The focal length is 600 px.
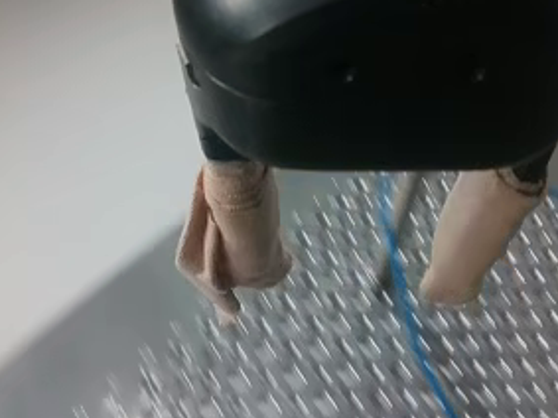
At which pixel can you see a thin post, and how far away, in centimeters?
(397, 229), 31.0 centimeters

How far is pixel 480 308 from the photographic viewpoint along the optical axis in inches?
13.46

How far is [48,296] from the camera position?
330 mm

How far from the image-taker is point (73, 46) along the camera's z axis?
459mm

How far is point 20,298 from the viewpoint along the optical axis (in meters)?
0.328

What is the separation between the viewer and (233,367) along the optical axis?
0.310m

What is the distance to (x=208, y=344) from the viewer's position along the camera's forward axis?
0.318m

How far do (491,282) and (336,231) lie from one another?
100mm

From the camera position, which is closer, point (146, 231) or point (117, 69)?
point (146, 231)

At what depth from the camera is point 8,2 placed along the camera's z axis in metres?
0.484

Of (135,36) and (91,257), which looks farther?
(135,36)

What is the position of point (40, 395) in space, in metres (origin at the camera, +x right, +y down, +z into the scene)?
(-0.114, 0.090, 0.296)

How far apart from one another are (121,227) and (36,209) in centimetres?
5.0

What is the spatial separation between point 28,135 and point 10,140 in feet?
0.036

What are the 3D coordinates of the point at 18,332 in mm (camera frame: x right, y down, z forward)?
(-132, 63, 316)

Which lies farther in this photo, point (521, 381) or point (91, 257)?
point (91, 257)

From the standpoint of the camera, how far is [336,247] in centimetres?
36.2

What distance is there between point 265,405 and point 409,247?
0.133m
